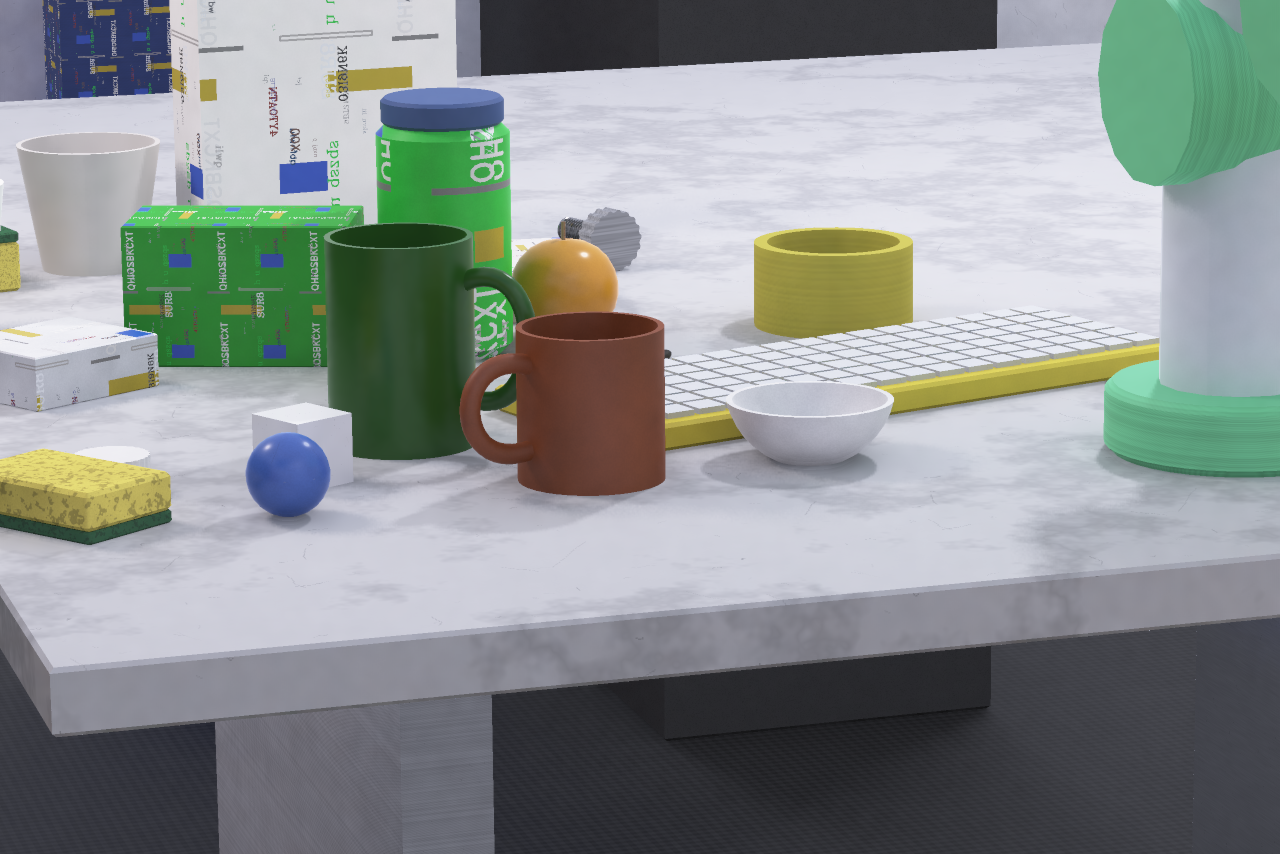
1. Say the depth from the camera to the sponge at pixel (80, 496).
Approximately 192 centimeters.
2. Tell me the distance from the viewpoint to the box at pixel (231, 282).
Approximately 229 centimeters.
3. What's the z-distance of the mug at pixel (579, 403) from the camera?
Approximately 199 centimeters.
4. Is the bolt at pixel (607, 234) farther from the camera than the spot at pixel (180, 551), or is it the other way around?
The bolt at pixel (607, 234).
